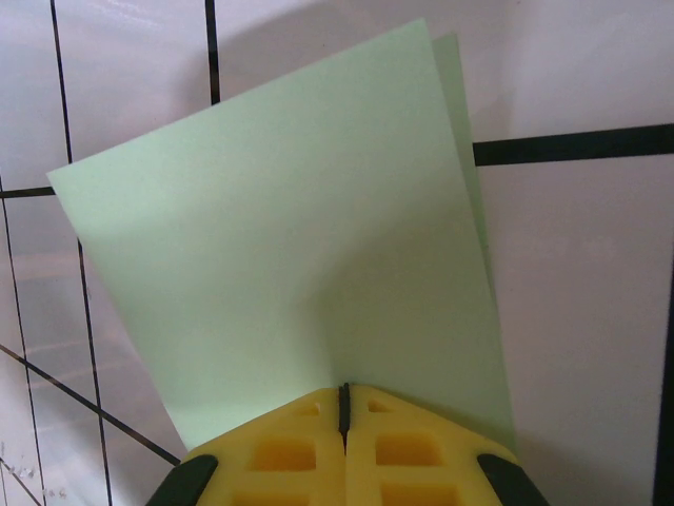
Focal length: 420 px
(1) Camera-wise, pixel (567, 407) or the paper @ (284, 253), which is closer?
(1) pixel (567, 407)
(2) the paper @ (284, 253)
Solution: 1
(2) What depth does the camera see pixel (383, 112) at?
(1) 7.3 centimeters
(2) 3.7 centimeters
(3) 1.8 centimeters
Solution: 1
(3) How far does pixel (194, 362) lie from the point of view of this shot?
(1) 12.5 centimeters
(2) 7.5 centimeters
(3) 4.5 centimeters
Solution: 1
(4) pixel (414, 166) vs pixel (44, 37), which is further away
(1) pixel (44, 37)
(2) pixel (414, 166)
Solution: 1
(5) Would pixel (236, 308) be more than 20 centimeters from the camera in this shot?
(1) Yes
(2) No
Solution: 2
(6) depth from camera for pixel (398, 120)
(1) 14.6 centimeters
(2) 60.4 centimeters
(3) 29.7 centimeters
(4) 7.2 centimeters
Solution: 4
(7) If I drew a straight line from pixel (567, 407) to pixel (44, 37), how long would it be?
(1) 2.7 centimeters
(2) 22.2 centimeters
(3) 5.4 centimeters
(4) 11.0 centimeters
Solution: 2
